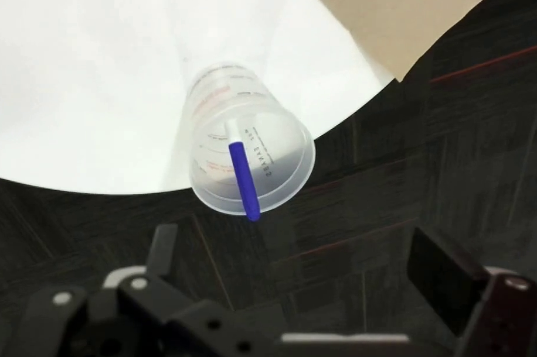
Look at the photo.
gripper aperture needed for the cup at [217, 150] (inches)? 3.3in
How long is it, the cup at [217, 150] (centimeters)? 11.8cm
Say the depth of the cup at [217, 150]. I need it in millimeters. 331mm
